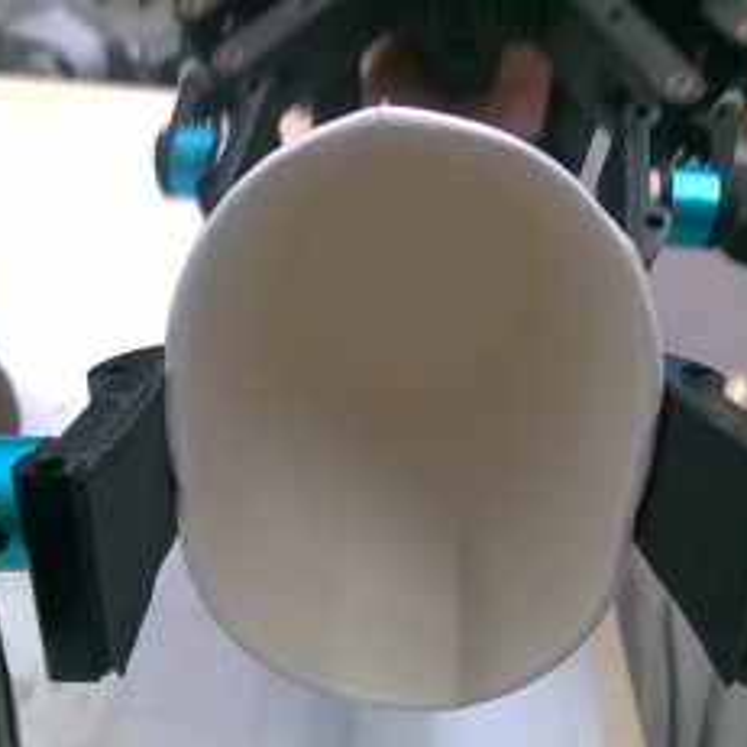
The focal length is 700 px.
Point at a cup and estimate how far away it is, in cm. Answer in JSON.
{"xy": [415, 347], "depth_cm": 13.0}
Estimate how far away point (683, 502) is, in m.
0.083
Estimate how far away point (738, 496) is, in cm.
7.4
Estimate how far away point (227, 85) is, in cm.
15.2
